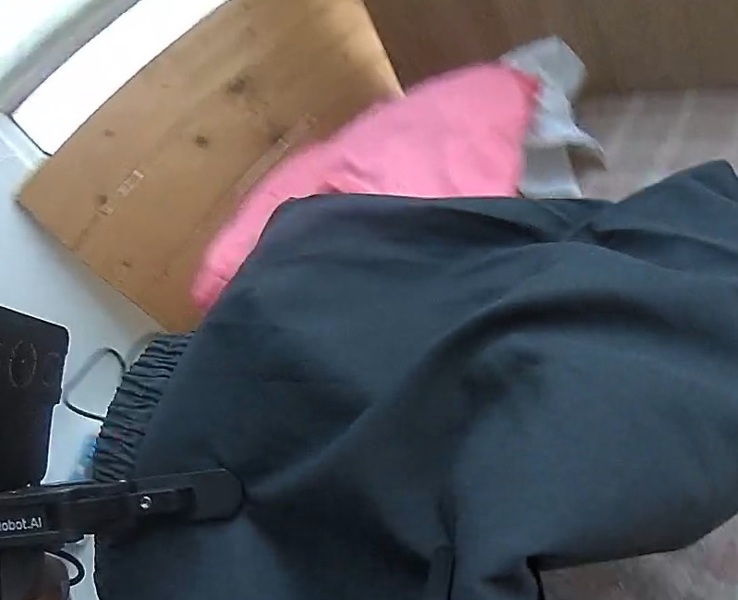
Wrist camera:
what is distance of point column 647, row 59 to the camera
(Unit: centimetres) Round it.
40
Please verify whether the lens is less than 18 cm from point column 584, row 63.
Nope.
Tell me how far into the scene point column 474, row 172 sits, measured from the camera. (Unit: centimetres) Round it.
34
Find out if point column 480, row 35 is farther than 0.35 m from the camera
Yep.
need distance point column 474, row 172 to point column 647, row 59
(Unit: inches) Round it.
8
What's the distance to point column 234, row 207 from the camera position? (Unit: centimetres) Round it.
58
